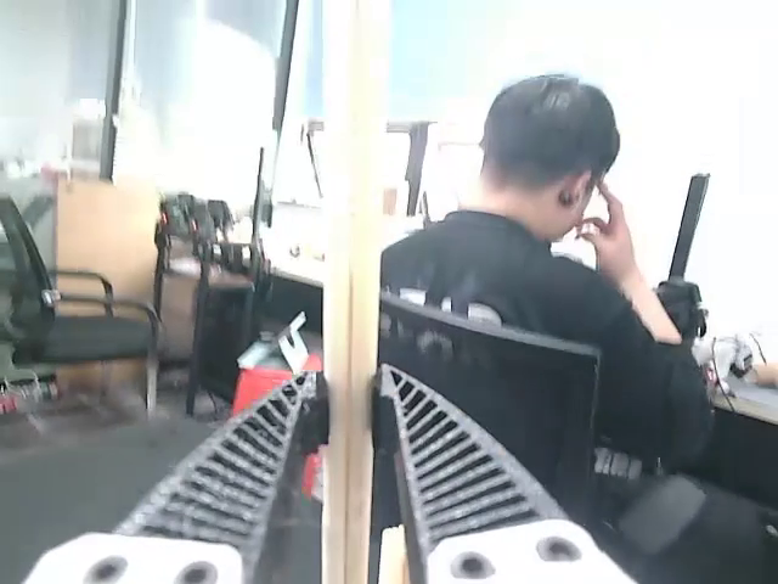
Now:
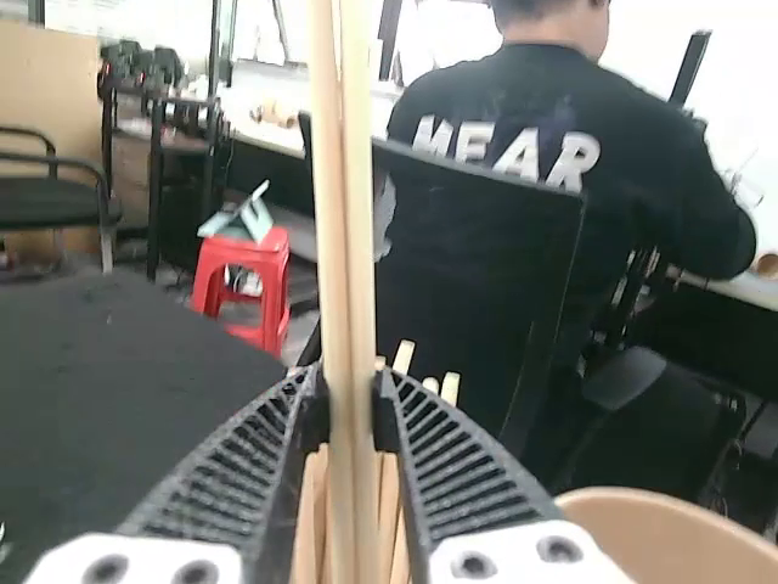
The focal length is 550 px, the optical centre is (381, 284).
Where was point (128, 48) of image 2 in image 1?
[184, 200]
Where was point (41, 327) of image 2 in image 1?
[115, 469]
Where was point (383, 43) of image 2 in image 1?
[410, 183]
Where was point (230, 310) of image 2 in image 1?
hidden
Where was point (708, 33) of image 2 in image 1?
[706, 175]
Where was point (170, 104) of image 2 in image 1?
[218, 245]
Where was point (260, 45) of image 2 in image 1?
[298, 191]
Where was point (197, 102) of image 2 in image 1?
[242, 244]
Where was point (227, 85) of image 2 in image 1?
[268, 225]
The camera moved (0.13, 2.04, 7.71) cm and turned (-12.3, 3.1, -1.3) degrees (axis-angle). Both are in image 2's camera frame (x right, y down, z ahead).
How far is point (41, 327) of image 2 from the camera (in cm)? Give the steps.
In image 1: (115, 469)
Lens distortion: small
Without the rotation = (115, 469) rotated by (12.3, -3.1, 1.3) degrees = (88, 342)
Shift in x = 88 − 41 = 47 px
Pixels from centre = 88 − 381 = -293 px
Depth = (focal length × move right − pixels from centre × move ahead) / shift = (550 × 0.13 − (-293) × 7.71) / 47 = (71.5 − (-2259.03)) / 47 = 2330.53 / 47 = 49.6 cm
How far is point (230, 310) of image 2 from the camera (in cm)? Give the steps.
In image 1: hidden, so can't triangulate
Depth ≈ 180.0 cm
